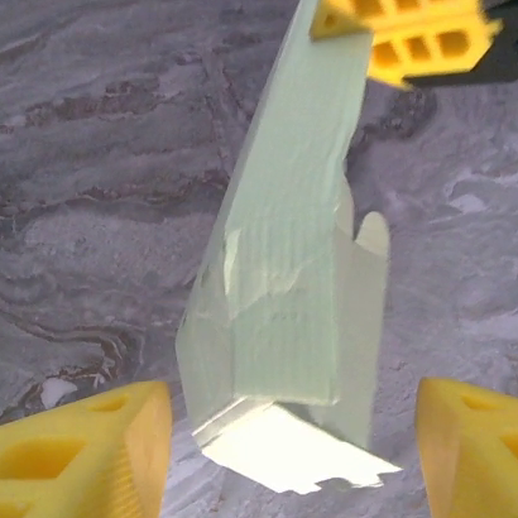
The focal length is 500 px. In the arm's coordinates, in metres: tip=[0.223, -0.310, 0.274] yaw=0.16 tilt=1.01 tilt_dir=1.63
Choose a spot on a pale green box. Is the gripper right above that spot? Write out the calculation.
Pale green box: at (291, 245)
Where the gripper would land: (270, 434)
Gap right in the picture ≈ 0.002 m
Gap up in the picture ≈ 0.041 m
Picture right, in the arm's axes = (cos(yaw), sin(yaw)) = (cos(0.16), sin(0.16)) = (0.987, 0.159)
Picture up, in the arm's axes = (-sin(yaw), cos(yaw)) = (-0.159, 0.987)
Move = gap right × picture right + gap up × picture up = 0.002 × (0.987, 0.159) + 0.041 × (-0.159, 0.987) = (-0.005, 0.041) m
New position = tip + move = (0.223, -0.310) + (-0.005, 0.041) = (0.218, -0.269) m
Distance to move = √((-0.005)² + 0.041²) = 0.041 m
Lined up (within 0.02 m)? 0.041 ≥ 0.02, so no
